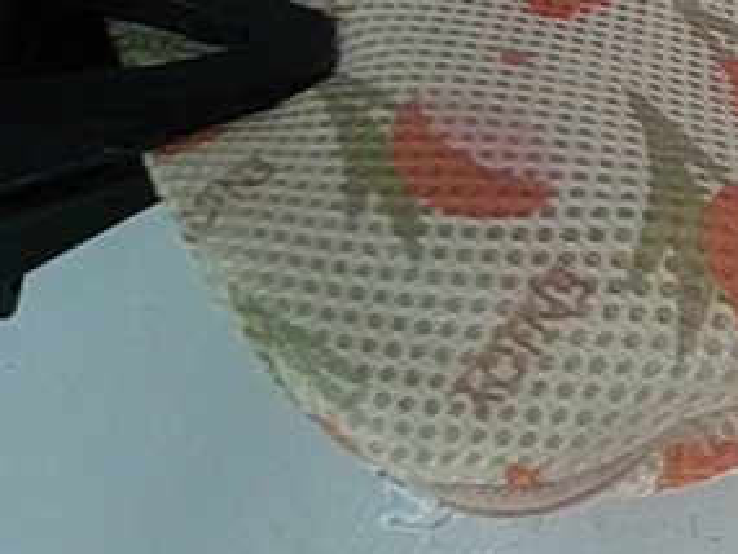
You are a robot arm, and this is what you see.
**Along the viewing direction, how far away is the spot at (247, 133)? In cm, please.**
14.6 centimetres.

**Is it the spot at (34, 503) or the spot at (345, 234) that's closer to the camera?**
The spot at (345, 234).

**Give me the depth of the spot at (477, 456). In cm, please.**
11.9 centimetres.

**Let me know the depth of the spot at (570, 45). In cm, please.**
15.3 centimetres.

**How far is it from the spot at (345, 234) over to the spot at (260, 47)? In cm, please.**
4.1 centimetres.

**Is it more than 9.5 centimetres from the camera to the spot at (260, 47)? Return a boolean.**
True

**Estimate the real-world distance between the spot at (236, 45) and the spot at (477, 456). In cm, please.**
8.4 centimetres.

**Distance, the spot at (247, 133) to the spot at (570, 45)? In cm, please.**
6.0 centimetres.

